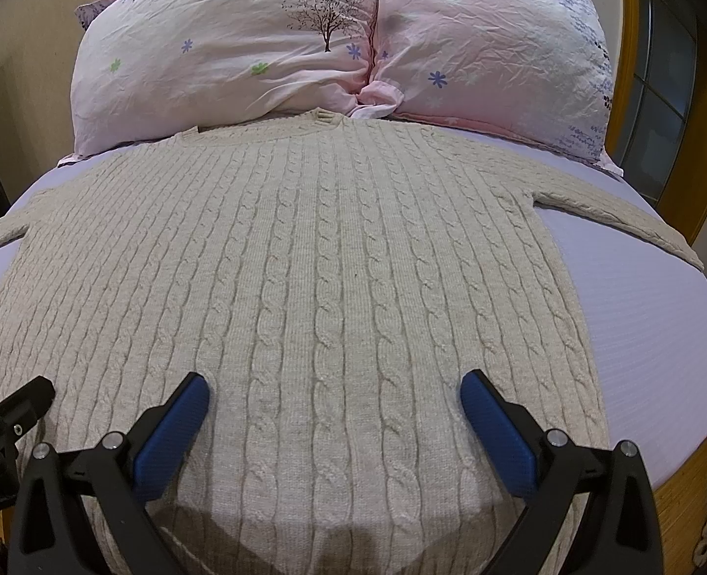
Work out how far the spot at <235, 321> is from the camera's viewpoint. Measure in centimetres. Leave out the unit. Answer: 12.5
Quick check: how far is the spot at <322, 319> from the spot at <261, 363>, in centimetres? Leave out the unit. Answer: 3.2
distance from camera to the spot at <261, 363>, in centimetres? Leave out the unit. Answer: 11.3
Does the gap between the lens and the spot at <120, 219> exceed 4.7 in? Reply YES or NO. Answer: YES
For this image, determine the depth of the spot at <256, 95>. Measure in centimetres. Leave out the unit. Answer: 31.7
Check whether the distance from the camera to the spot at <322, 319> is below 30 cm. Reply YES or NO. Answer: YES
